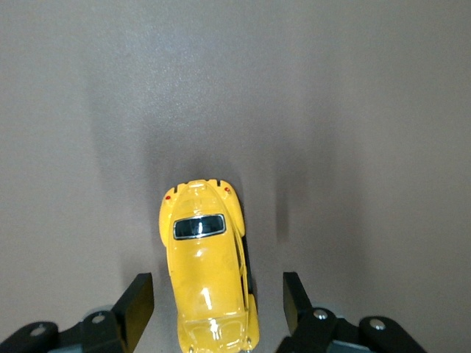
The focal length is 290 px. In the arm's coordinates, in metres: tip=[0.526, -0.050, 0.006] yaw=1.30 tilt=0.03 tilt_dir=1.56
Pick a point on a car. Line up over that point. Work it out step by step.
Car: at (202, 226)
Spot straight below the gripper: (218, 281)
Gap right in the picture ≈ -0.008 m
Gap up in the picture ≈ 0.036 m
Picture right, in the arm's axes = (cos(yaw), sin(yaw)) = (cos(1.30), sin(1.30)) = (0.267, 0.964)
Picture up, in the arm's axes = (-sin(yaw), cos(yaw)) = (-0.964, 0.267)
Move = gap right × picture right + gap up × picture up = -0.008 × (0.267, 0.964) + 0.036 × (-0.964, 0.267) = (-0.037, 0.002) m
Target = tip + move = (0.526, -0.050) + (-0.037, 0.002) = (0.489, -0.048) m
Length of the move = √((-0.037)² + 0.002²) = 0.037 m
Lined up to begin with (within 0.02 m)? 0.037 ≥ 0.02, so no
